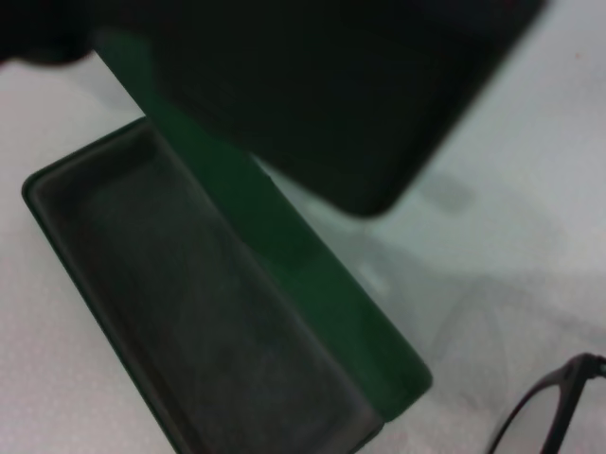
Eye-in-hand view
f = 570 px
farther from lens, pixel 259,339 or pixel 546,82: pixel 546,82
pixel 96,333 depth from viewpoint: 203mm
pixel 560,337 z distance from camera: 209mm
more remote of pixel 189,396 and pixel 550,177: pixel 550,177
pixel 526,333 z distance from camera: 209mm
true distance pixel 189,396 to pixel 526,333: 121mm
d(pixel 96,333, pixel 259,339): 58mm
